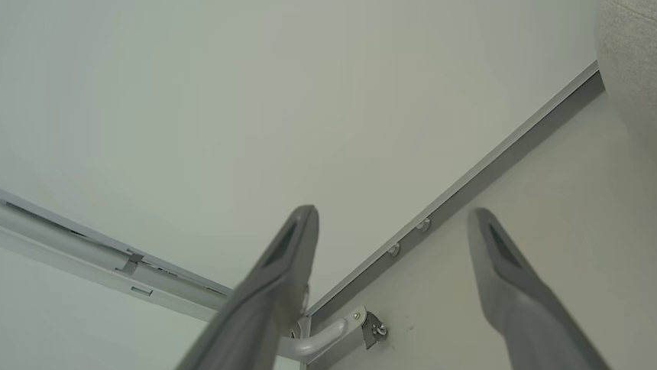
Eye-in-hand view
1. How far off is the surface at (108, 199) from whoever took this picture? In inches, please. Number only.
30.1
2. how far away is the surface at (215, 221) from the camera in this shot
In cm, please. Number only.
79.7
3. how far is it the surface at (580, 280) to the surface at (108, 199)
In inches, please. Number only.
32.7
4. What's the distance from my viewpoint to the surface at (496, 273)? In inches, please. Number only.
3.1
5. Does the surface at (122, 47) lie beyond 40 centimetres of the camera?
Yes
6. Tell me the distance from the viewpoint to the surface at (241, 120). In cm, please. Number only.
66.4
